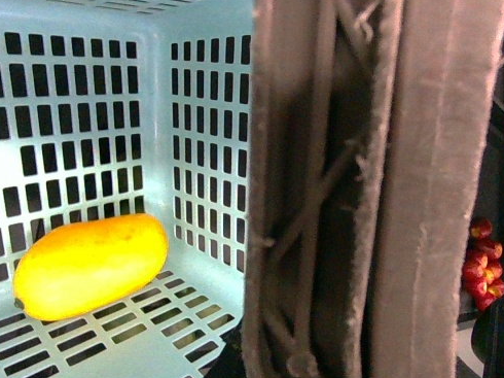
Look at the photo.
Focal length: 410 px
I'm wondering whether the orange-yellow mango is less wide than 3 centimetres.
No.
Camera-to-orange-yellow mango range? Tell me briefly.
Roughly 27.7 centimetres.
